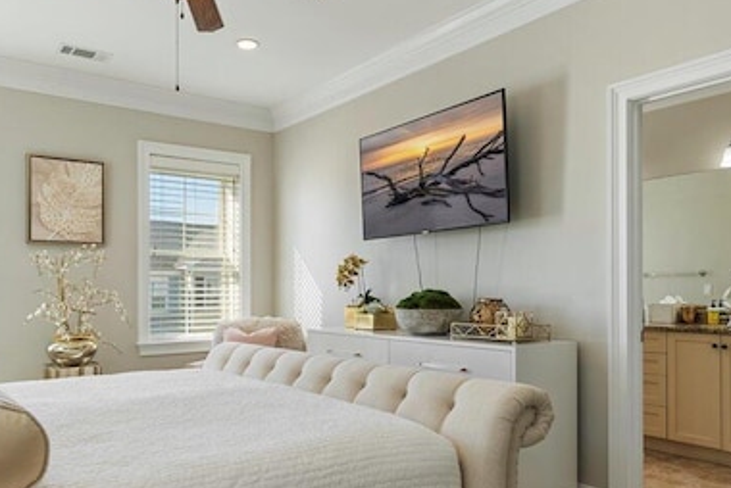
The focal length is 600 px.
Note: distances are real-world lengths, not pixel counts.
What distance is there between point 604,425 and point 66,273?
3.65 metres

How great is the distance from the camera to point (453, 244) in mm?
3828

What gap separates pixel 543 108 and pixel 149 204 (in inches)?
120

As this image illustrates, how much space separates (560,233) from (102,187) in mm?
3287

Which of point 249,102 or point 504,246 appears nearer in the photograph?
point 504,246

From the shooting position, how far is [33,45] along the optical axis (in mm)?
3871

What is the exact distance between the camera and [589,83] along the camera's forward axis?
10.4 feet

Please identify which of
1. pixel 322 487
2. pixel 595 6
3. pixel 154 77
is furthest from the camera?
pixel 154 77

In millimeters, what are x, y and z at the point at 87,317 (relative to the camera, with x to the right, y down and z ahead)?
(-2075, 553, 4274)

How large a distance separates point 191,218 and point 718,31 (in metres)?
3.78

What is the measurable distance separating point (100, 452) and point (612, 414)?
2.38m

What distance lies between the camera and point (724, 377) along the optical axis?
4.04 meters

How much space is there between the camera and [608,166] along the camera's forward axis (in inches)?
119

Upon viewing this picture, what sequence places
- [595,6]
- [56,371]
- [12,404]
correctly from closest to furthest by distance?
[12,404], [595,6], [56,371]

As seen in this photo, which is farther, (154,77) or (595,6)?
(154,77)

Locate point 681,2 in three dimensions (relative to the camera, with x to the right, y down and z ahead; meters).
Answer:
(1.36, -1.04, 2.84)

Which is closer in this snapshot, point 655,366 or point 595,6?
point 595,6

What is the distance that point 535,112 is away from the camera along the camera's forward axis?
3392 mm

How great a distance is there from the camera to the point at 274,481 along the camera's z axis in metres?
1.32

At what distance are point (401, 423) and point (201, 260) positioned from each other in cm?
367

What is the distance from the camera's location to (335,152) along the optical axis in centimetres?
482

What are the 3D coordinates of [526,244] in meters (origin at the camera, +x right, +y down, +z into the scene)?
(0.87, 0.02, 3.40)

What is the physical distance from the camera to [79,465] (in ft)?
4.18
